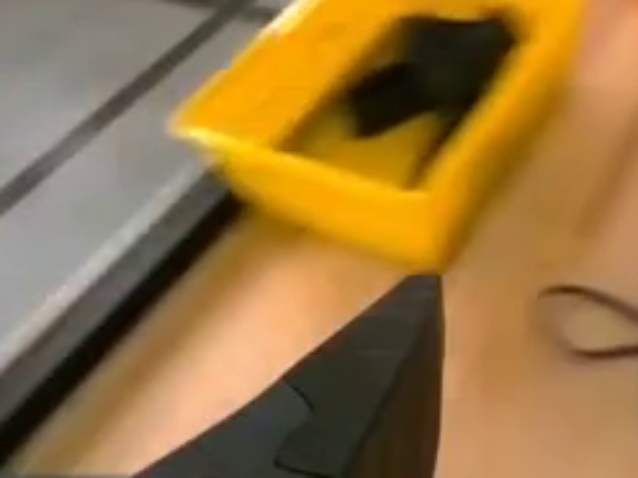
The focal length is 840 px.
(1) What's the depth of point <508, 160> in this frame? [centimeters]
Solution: About 33.0 cm.
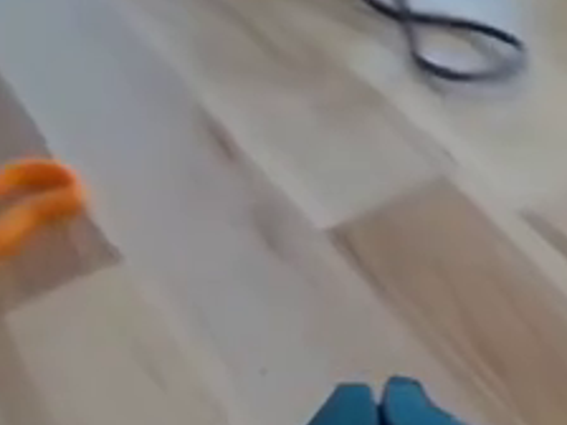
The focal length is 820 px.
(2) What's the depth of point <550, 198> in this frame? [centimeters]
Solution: About 20.6 cm.
